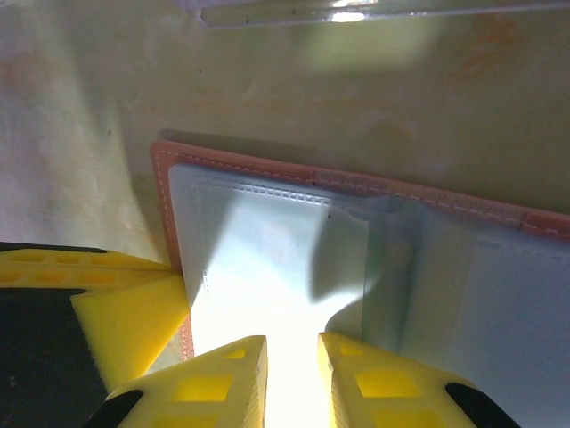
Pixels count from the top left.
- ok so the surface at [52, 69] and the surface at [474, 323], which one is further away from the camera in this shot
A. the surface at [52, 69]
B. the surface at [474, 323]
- A. the surface at [52, 69]
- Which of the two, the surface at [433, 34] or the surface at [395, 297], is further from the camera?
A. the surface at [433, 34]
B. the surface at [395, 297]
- B. the surface at [395, 297]
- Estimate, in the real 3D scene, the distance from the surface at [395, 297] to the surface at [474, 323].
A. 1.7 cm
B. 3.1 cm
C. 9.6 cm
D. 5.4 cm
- A. 1.7 cm
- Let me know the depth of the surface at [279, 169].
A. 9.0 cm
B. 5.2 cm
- A. 9.0 cm
